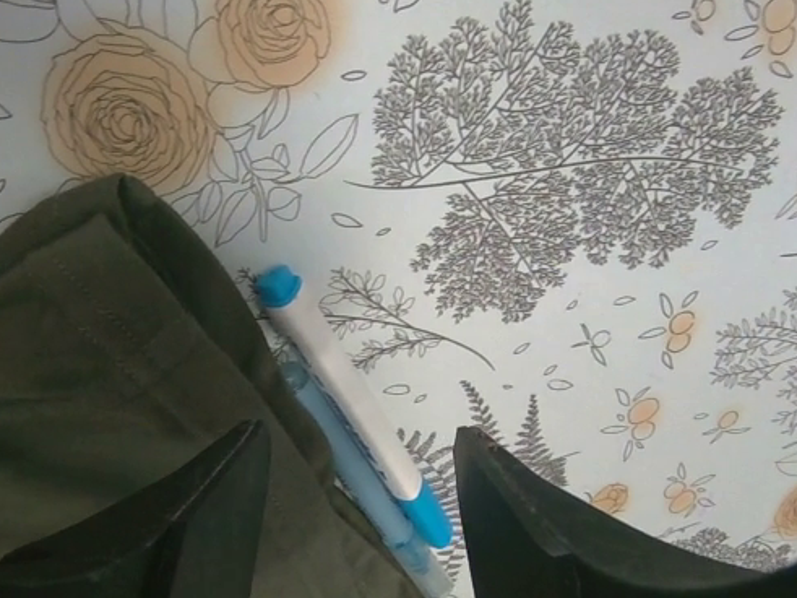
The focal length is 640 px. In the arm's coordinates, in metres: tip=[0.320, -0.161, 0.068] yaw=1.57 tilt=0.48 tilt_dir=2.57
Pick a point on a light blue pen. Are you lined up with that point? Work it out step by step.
Light blue pen: pixel (413, 553)
Where the gripper would land: (319, 353)
Gap right in the image ≈ 0.031 m
Gap up in the image ≈ -0.083 m
Image right, in the arm's axes = (cos(yaw), sin(yaw)) = (cos(1.57), sin(1.57)) = (0.001, 1.000)
Image up, in the arm's axes = (-sin(yaw), cos(yaw)) = (-1.000, 0.001)
Move = gap right × image right + gap up × image up = 0.031 × (0.001, 1.000) + (-0.083) × (-1.000, 0.001) = (0.083, 0.031) m
Target = tip + move = (0.320, -0.161) + (0.083, 0.031) = (0.403, -0.130) m
Length of the move = √(0.083² + 0.031²) = 0.089 m
Lined up (within 0.02 m)? 0.089 ≥ 0.02, so no
